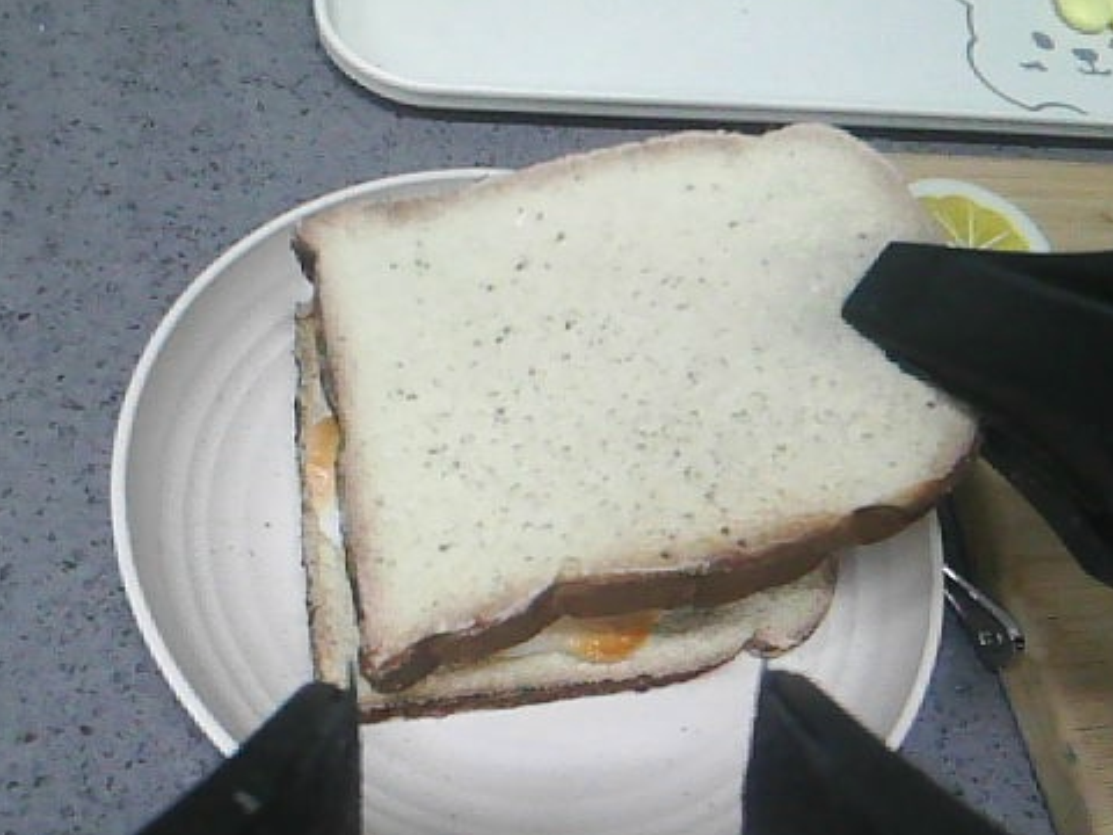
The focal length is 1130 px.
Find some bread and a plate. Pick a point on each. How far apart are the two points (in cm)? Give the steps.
Bread: pixel (606, 397), depth ~ 23.5 cm
Plate: pixel (590, 801), depth ~ 25.4 cm
Difference in the image plane ~ 8.9 cm
Depth difference = 25.4 - 23.5 = 1.9 cm
Straight-line distance = sqrt(difference in the image plane**2 + depth difference**2) = sqrt(8.9**2 + 1.9**2) = 9.1 cm
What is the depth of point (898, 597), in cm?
28.5
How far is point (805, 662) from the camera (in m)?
0.284
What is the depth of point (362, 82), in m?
0.355
